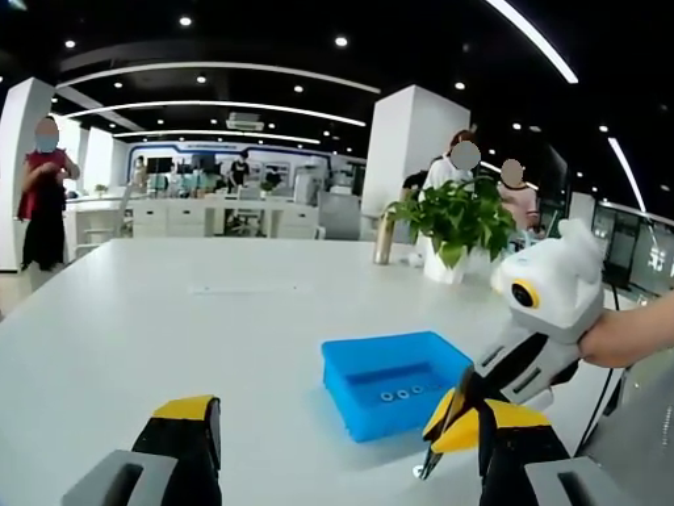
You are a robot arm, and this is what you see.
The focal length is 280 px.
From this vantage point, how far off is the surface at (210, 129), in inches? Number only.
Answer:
179.3
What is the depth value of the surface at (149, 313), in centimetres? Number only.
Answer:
40.7
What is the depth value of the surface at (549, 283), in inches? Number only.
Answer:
5.6
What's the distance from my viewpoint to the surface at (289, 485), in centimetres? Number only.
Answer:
16.8
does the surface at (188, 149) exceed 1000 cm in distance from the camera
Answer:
no
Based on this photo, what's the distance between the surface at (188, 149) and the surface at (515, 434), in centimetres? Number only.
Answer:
565.7
